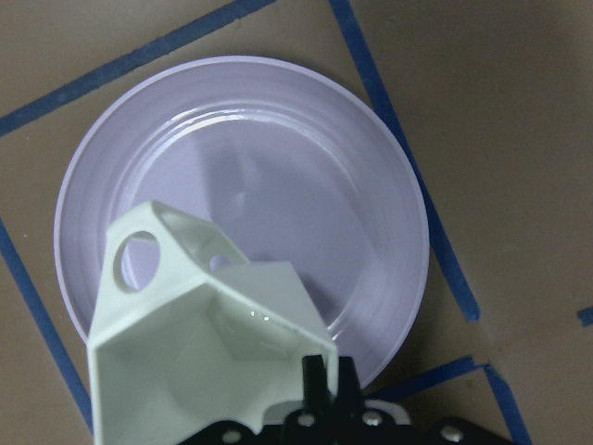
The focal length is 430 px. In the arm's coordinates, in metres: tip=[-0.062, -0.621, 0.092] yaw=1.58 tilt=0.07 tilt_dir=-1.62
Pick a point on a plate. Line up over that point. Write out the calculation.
Plate: at (254, 144)
Where the gripper would land: (330, 306)
Offset right in the picture ≈ -0.043 m
Offset up in the picture ≈ 0.095 m
Picture right, in the arm's axes = (cos(yaw), sin(yaw)) = (cos(1.58), sin(1.58)) = (-0.009, 1.000)
Picture up, in the arm's axes = (-sin(yaw), cos(yaw)) = (-1.000, -0.009)
Move = offset right × picture right + offset up × picture up = -0.043 × (-0.009, 1.000) + 0.095 × (-1.000, -0.009) = (-0.095, -0.044) m
Target = tip + move = (-0.062, -0.621) + (-0.095, -0.044) = (-0.157, -0.665) m
Length of the move = √((-0.095)² + (-0.044)²) = 0.105 m
Lined up before the move (within 0.02 m)? 0.105 ≥ 0.02, so no
